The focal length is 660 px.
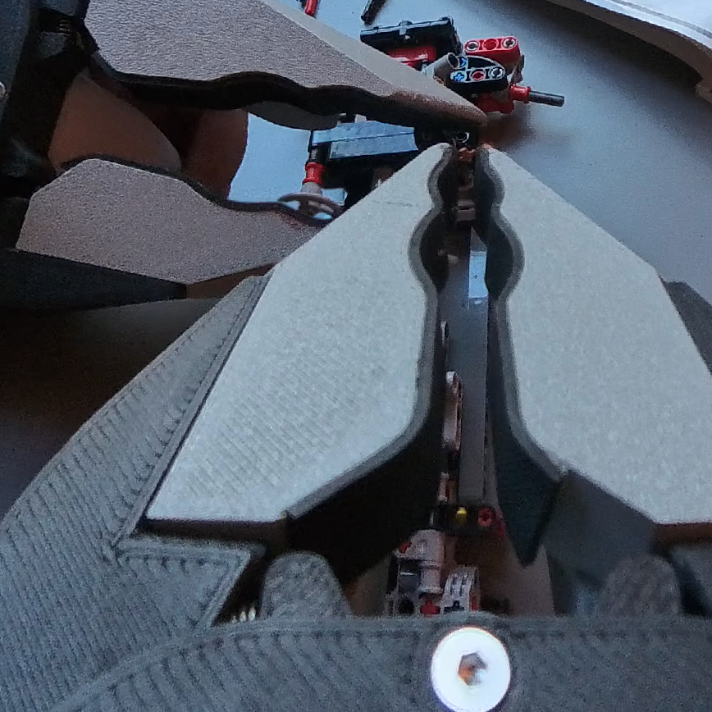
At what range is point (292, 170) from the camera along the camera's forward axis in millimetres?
303

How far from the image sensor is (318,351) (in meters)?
0.087

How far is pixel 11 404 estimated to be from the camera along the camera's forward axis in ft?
1.036

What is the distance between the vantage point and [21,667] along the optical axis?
6.5cm

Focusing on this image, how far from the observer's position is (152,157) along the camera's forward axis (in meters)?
0.193

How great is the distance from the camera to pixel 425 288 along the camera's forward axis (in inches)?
3.72

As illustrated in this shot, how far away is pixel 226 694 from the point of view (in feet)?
0.188
